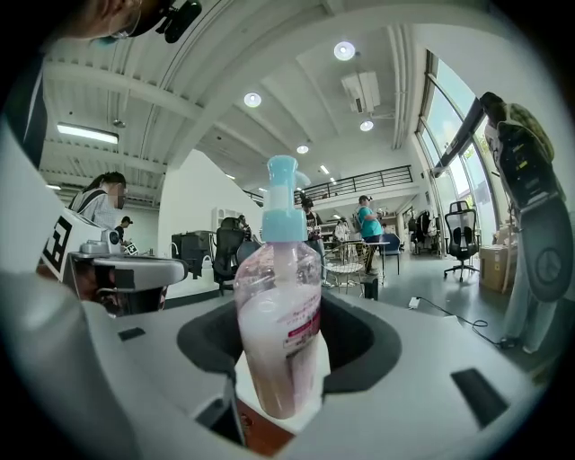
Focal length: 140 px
Operator: Between the spot at x=372, y=220 and the spot at x=373, y=291, which is further from where the shot was taken?
Robot: The spot at x=372, y=220.
Operator: What's the straight distance from the spot at x=372, y=220 over to the spot at x=400, y=152?
Robot: 15.1 feet.
Operator: Compared with the spot at x=400, y=152, is the spot at x=411, y=255 closer to the camera? (Y/N)
Robot: Y.
Operator: I need the actual distance from the spot at x=333, y=210 to the spot at x=411, y=255, not the on-screen one.
Robot: 11.9 feet.
Operator: i need the depth for the spot at x=356, y=163
Robot: 17.6 feet.
